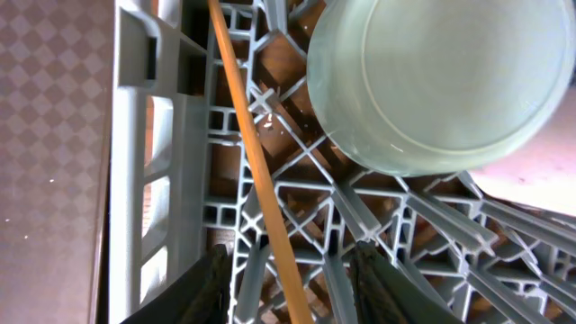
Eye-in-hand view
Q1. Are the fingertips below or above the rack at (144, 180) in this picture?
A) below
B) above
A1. A

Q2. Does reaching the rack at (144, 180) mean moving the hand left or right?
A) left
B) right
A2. A

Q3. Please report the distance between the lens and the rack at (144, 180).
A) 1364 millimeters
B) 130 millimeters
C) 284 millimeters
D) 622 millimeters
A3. B

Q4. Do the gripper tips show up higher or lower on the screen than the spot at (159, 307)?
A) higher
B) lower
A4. A

